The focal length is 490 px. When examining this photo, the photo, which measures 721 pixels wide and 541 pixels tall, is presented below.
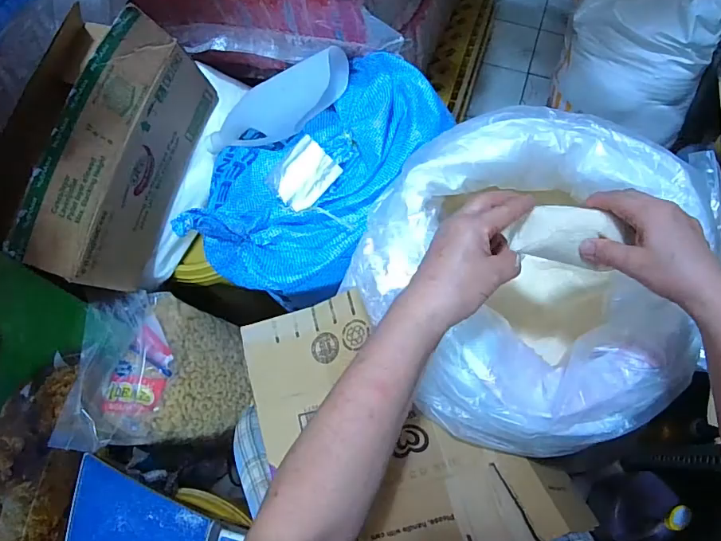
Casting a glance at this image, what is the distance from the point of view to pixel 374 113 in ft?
1.980

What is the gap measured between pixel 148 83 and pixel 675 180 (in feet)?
2.005

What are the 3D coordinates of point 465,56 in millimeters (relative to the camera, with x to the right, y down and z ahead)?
(219, -464, 973)

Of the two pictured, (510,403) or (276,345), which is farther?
(276,345)

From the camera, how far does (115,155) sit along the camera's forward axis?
541 millimetres

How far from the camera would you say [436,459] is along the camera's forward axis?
1.481 feet

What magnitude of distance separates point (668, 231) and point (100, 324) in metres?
0.651

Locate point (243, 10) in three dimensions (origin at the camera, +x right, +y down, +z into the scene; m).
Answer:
(-0.184, -0.379, 0.639)

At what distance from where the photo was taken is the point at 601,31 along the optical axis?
766mm

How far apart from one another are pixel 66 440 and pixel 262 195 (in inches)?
17.17

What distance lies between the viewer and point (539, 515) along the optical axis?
1.291 ft

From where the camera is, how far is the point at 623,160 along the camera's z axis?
0.431 meters

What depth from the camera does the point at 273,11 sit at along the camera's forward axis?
0.626 m

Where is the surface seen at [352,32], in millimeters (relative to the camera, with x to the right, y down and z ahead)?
(-18, -322, 612)

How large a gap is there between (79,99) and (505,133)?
47.9 cm

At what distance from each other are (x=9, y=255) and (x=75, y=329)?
5.76 inches

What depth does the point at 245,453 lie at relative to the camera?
1.761 ft

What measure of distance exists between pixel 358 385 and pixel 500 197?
0.194m

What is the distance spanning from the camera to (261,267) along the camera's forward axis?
585 millimetres
